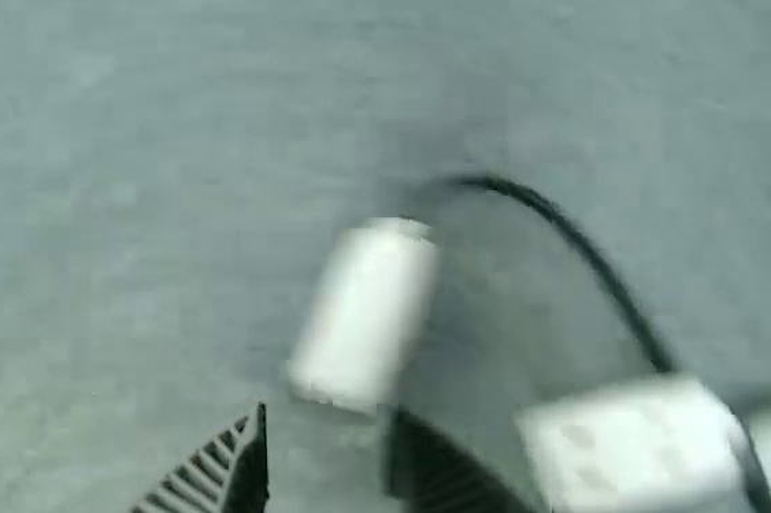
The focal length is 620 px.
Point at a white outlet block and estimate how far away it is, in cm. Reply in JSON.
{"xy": [621, 452], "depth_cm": 16.7}
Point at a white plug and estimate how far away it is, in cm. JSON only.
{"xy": [377, 282], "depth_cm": 17.4}
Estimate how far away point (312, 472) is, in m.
0.182
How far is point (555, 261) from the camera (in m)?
0.198
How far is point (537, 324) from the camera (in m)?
0.194
